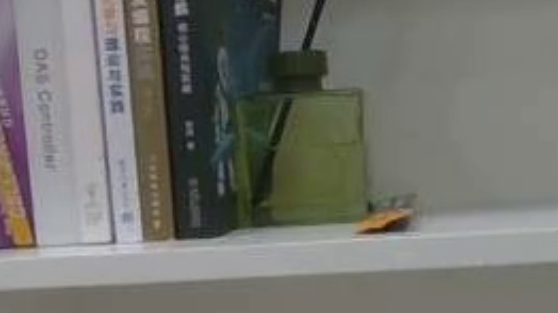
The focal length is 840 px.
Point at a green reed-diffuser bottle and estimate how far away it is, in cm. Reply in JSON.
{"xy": [305, 173], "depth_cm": 56.7}
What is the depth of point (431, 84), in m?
0.67
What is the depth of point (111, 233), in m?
0.52
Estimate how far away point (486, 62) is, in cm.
66.7
